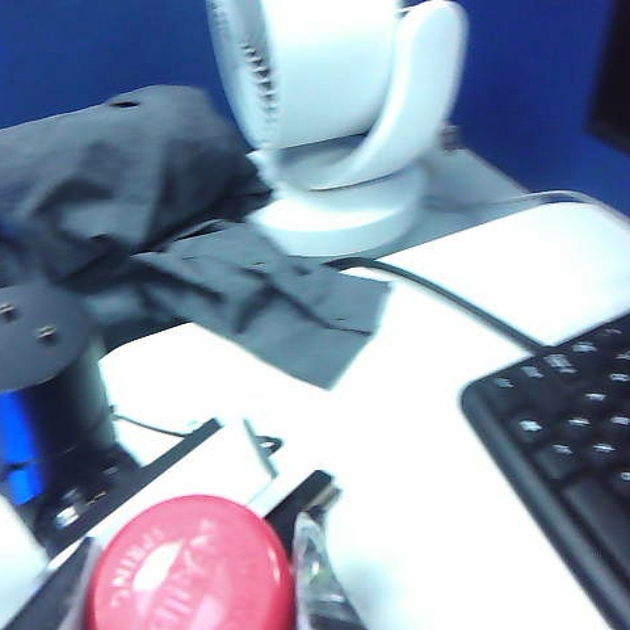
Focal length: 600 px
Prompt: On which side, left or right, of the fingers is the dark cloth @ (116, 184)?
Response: Left.

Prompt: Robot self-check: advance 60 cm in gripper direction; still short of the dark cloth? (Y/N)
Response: N.

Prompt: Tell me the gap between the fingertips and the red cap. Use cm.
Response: About 0.4 cm.

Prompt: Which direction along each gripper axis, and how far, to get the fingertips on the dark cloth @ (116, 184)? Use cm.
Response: Left 10.3 cm; down 7.2 cm; forward 37.3 cm.

